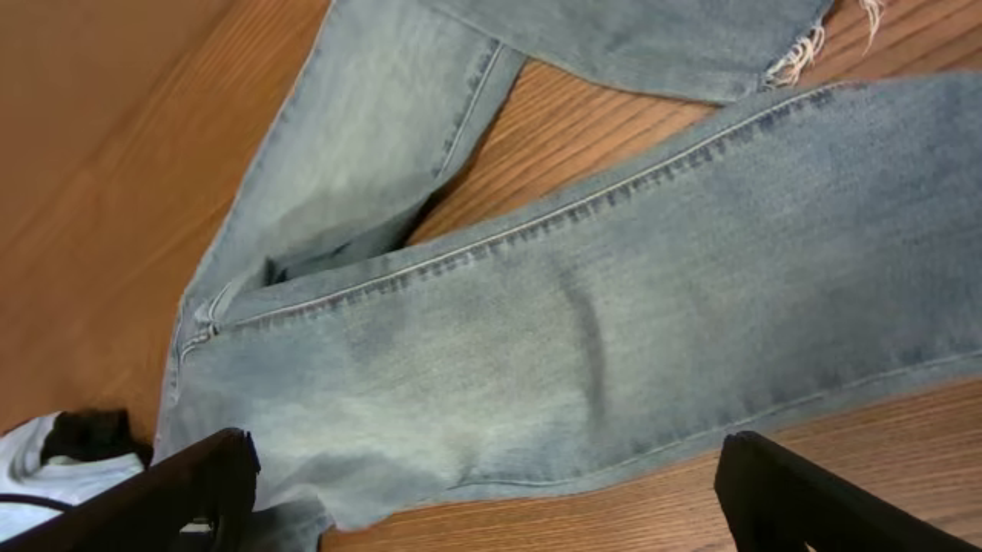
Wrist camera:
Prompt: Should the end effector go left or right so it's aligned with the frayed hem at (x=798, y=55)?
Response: My answer: right.

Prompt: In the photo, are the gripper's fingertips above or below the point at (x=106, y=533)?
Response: The gripper's fingertips appear above the point at (x=106, y=533) in the photo.

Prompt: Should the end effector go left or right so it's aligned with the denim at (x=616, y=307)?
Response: My answer: right.

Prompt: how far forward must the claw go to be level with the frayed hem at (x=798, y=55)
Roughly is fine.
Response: About 21 cm.

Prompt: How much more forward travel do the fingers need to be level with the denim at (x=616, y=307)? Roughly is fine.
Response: Looks like 19 cm.

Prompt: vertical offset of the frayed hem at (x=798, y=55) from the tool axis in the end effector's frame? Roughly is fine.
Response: Shift 7 cm up.

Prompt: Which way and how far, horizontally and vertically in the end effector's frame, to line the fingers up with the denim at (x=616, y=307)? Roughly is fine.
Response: Move 8 cm right and 7 cm down.

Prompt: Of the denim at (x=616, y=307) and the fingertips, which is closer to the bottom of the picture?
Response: The fingertips are closer to the bottom edge than the denim at (x=616, y=307).

